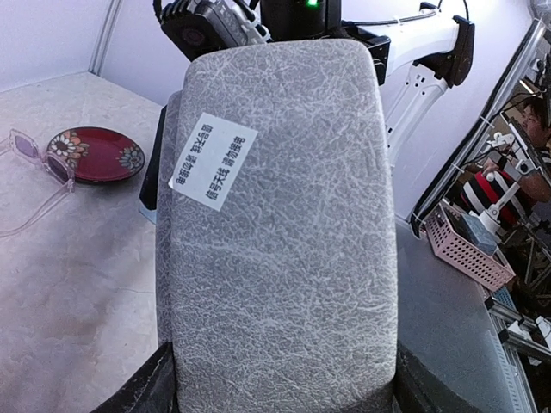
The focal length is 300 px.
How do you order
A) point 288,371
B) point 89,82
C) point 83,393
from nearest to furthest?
point 288,371 < point 83,393 < point 89,82

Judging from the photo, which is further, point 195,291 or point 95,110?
point 95,110

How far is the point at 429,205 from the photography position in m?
0.752

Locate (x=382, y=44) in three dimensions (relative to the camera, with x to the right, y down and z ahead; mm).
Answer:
(112, -171, 275)

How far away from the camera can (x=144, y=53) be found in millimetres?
708

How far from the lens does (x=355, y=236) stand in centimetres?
7.7

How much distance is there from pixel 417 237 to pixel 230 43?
731 millimetres

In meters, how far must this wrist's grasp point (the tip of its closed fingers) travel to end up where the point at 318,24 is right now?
0.235

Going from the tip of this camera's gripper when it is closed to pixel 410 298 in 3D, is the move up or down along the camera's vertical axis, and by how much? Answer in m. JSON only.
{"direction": "down", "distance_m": 0.114}

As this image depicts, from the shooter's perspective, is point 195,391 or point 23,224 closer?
point 195,391

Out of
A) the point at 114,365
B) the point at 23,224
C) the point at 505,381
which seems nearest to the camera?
the point at 114,365

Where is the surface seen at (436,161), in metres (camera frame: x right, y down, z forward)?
(0.419, -0.120, 0.714)

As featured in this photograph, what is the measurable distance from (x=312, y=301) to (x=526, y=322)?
0.915m

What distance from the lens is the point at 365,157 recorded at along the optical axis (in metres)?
0.080

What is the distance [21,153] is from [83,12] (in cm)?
47.2

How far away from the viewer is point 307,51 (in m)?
0.088

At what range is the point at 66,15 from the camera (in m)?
0.501

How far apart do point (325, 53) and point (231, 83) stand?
3.1cm

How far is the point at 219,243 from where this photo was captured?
82 millimetres

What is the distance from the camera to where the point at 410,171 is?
743 mm

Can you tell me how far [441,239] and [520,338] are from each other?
0.339 meters

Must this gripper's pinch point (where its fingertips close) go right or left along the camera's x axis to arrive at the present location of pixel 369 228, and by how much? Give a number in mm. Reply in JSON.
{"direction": "right", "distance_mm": 23}

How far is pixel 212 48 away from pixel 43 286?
0.872ft

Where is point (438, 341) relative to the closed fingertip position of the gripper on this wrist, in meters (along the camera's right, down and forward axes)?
(0.273, 0.176, 0.336)

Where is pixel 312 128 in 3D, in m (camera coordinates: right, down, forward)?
(0.010, -0.022, 0.083)

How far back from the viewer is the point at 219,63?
0.092 m

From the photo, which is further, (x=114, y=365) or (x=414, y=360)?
(x=114, y=365)
